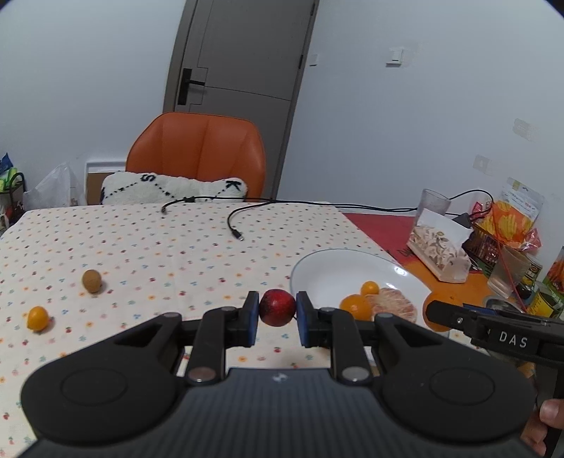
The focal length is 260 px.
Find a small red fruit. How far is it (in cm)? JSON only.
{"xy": [277, 307], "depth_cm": 13.6}
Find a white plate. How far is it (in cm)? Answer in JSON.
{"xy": [328, 271], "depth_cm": 34.9}
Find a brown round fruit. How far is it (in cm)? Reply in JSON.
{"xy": [92, 280], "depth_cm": 23.6}
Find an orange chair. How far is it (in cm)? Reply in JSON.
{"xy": [197, 155], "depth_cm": 84.8}
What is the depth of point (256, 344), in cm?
24.4
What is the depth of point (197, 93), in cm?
139.5
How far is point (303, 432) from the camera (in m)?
0.041
